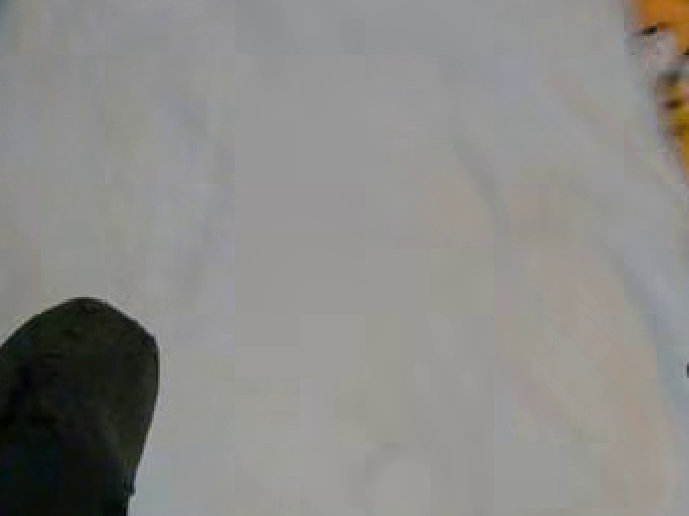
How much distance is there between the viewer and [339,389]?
244mm

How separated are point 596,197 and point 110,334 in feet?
0.928

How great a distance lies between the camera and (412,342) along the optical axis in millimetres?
264

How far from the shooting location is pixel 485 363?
0.267 meters

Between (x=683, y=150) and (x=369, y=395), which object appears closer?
(x=369, y=395)

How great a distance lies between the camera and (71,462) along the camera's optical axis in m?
0.077

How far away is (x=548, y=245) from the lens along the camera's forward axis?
314mm

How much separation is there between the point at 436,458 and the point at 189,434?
71mm

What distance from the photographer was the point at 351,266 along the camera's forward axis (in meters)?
0.279

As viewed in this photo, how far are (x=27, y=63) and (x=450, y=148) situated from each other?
0.163m

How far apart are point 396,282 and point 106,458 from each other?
0.201 m

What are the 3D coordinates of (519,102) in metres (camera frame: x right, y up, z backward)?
(0.080, 0.071, -0.375)

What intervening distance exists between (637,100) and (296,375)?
251 millimetres

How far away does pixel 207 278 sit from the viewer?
257 mm

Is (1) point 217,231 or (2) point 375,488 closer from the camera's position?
(2) point 375,488

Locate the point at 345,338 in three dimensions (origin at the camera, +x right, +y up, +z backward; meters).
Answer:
(0.000, -0.026, -0.257)

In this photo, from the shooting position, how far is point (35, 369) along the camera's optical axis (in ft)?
0.272

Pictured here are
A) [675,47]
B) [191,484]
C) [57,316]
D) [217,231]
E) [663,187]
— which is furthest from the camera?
[675,47]

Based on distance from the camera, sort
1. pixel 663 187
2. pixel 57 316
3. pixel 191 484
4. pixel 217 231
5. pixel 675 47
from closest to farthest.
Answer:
1. pixel 57 316
2. pixel 191 484
3. pixel 217 231
4. pixel 663 187
5. pixel 675 47

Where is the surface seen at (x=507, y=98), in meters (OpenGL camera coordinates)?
(0.074, 0.072, -0.375)

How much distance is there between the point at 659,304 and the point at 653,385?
41 mm

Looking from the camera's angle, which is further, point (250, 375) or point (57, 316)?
point (250, 375)

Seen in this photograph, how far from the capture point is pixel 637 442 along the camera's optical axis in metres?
0.263
